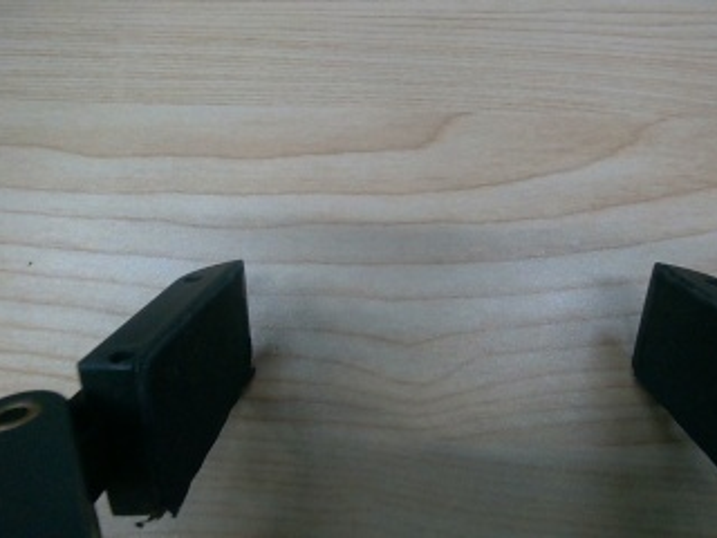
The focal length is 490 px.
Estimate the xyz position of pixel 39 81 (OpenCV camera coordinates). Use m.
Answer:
(-0.093, -0.055, 0.149)

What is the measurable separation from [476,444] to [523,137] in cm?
8.0

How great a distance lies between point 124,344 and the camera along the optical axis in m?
0.066

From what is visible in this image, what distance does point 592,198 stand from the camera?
0.385ft

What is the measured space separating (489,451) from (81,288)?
0.316 ft

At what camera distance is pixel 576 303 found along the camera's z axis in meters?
0.105

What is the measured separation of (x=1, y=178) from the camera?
13.2 cm

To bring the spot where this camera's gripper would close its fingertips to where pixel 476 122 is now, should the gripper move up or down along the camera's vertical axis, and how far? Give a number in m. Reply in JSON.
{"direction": "up", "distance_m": 0.047}

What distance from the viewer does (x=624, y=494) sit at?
0.087 m

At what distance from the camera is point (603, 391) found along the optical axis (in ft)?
0.314

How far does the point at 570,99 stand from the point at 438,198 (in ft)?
0.169

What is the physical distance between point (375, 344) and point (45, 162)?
0.101 meters

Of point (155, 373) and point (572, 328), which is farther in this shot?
point (572, 328)

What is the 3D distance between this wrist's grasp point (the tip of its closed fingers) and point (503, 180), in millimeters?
36

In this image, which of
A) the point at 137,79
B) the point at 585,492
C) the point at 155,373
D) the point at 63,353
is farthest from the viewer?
the point at 137,79

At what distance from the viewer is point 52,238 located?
0.401 ft

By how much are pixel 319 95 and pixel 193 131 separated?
36mm

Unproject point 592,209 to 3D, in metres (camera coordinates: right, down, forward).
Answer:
(0.058, -0.015, 0.116)

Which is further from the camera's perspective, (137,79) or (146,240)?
(137,79)

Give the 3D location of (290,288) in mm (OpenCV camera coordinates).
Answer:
(-15, 4, 111)

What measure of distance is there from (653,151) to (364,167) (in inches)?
3.01

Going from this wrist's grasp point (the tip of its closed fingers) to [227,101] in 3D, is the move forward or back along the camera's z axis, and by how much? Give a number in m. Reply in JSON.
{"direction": "forward", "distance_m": 0.029}

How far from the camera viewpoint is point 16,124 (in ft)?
0.463

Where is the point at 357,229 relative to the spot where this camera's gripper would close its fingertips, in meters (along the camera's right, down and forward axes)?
(-0.017, -0.016, 0.006)

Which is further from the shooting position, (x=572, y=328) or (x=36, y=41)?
(x=36, y=41)

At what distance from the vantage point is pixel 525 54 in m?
0.142

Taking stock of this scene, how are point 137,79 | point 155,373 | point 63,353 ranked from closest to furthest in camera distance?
point 155,373 < point 63,353 < point 137,79
